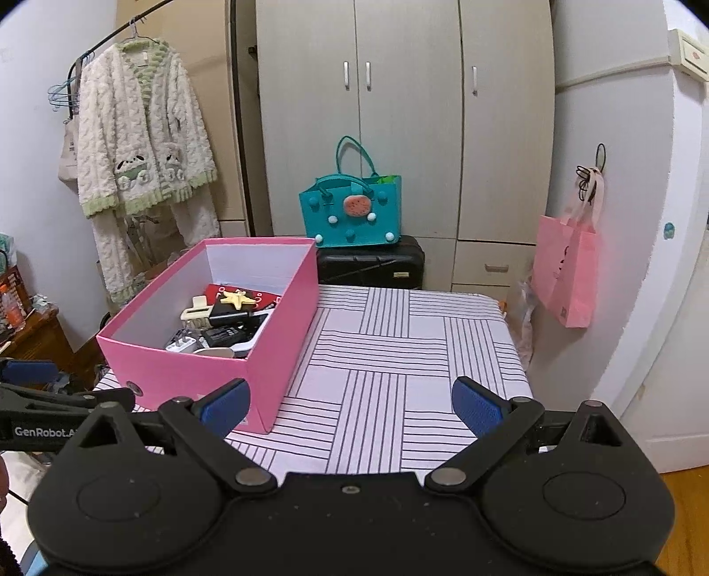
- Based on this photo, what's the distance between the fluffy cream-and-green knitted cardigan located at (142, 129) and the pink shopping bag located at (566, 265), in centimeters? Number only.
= 142.7
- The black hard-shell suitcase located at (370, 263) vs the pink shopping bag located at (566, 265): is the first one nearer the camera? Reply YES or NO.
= NO
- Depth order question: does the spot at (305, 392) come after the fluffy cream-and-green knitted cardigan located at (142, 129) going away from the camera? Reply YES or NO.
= NO
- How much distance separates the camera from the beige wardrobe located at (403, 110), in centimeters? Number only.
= 97.8
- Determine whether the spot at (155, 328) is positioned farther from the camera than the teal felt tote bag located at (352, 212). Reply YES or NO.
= NO
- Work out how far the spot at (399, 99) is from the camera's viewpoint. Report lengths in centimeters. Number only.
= 95.8
